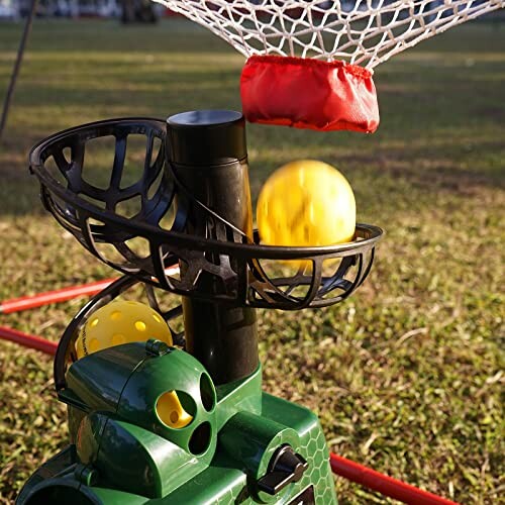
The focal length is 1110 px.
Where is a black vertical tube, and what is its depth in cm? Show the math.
Position in the image: (229, 199)
Opposite edges: (205, 112), (225, 381)
Apparent size = sqrt((225 - 205)^2 + (381 - 112)^2) = 270 px
Actual size ≈ 20.2 cm
Distance = focal length * actual size / apparent size = 1110 * 20.2 / 270 = 83.0 cm
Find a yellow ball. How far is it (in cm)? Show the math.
Position in the image: (306, 206)
Opposite edges: (257, 209), (355, 203)
Apparent size = sqrt((355 - 257)^2 + (209 - 203)^2) = 98 px
Actual size ≈ 7.3 cm
Distance = focal length * actual size / apparent size = 1110 * 7.3 / 98 = 82.7 cm
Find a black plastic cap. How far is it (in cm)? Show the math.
Position in the image: (206, 137)
Opposite edges: (167, 139), (244, 135)
Apparent size = sqrt((244 - 167)^2 + (139 - 135)^2) = 77 px
Actual size ≈ 5.7 cm
Distance = focal length * actual size / apparent size = 1110 * 5.7 / 77 = 82.2 cm
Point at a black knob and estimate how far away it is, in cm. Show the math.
Position in the image: (283, 471)
Opposite edges: (263, 490), (298, 455)
Apparent size = sqrt((298 - 263)^2 + (490 - 455)^2) = 49 px
Actual size ≈ 3.7 cm
Distance = focal length * actual size / apparent size = 1110 * 3.7 / 49 = 83.8 cm
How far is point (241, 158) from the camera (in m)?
0.840
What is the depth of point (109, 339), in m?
0.903
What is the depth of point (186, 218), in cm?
83.7
